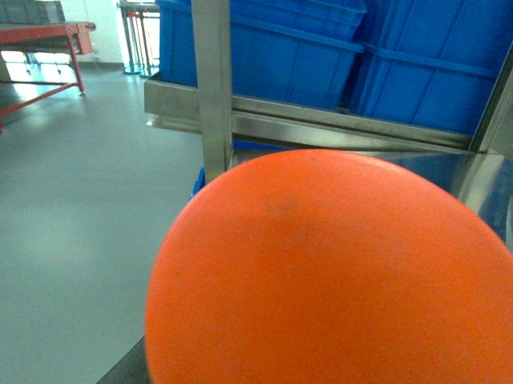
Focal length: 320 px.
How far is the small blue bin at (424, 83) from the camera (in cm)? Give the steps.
Real span ≈ 15.3 cm
Edge pixels: (417, 124), (429, 58)
Span in pixels = √((429 - 417)² + (124 - 58)²) = 67 px
Distance = focal length × real span / span in pixels = 320 × 15.3 / 67 = 73.1 cm
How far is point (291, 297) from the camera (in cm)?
6.3
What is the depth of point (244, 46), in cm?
73.9
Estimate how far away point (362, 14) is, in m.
0.69
